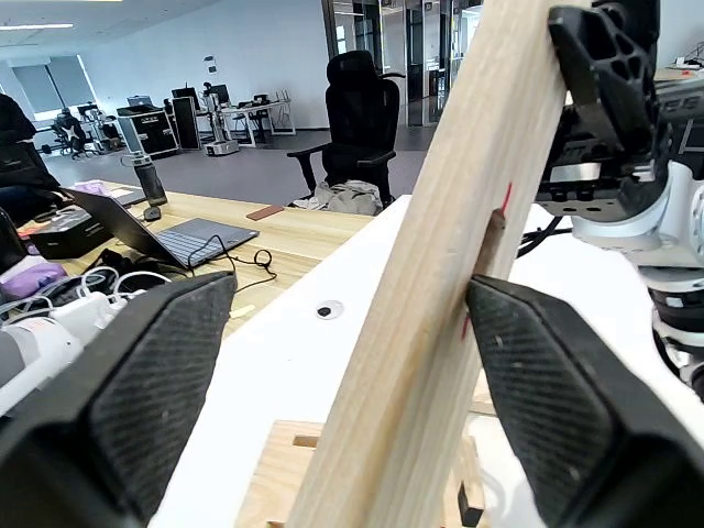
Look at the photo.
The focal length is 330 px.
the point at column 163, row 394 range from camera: 65mm
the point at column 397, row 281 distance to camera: 86mm
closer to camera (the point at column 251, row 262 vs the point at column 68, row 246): the point at column 251, row 262
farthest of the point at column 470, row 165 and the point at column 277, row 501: the point at column 277, row 501
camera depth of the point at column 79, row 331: 551mm
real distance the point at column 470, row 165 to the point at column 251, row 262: 813mm
